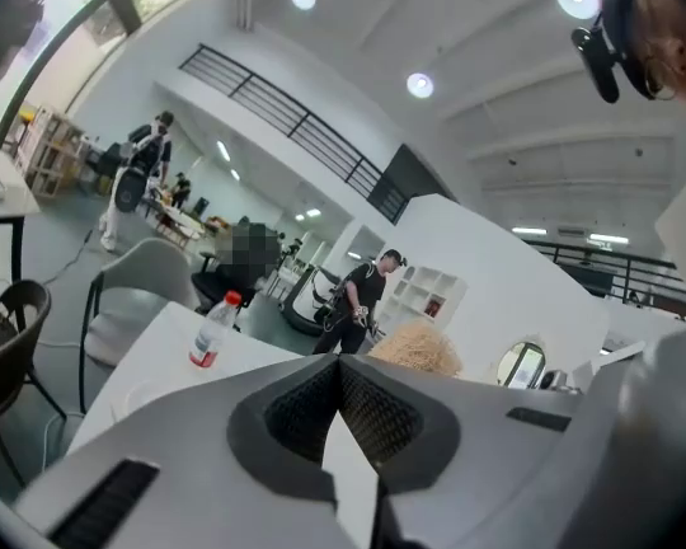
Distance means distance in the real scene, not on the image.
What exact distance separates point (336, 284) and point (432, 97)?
5.130m

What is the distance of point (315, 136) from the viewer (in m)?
3.326

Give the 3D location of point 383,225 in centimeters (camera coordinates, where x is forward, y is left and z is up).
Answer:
(419.5, -91.2, 110.2)

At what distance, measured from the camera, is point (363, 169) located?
396.1cm

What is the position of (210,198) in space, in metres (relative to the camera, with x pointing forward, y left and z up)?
(5.575, 4.673, 2.615)

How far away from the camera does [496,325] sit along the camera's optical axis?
1798 mm

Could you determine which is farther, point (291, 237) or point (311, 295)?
point (291, 237)

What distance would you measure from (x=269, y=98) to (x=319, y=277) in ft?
12.121

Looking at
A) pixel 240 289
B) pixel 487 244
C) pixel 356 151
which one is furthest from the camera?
pixel 356 151

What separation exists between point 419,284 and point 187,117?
6253 mm

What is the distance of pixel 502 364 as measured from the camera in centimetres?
152.2

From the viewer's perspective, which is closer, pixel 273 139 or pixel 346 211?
pixel 273 139

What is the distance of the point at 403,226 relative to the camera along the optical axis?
4.054 meters

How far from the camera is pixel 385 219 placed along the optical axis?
13.748 ft

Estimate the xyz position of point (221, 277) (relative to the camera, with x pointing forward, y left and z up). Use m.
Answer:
(1.768, 1.246, -0.047)

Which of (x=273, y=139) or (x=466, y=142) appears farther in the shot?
(x=466, y=142)

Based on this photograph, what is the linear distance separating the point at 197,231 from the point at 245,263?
906 millimetres

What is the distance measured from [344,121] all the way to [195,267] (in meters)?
4.203

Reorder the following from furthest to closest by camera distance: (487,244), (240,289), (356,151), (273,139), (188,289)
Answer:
(356,151), (273,139), (487,244), (240,289), (188,289)

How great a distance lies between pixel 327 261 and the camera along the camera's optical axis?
3.930 m

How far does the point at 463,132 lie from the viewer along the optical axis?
3.952 metres

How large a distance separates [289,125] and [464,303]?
14.208 ft

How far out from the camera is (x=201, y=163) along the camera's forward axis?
5.080m
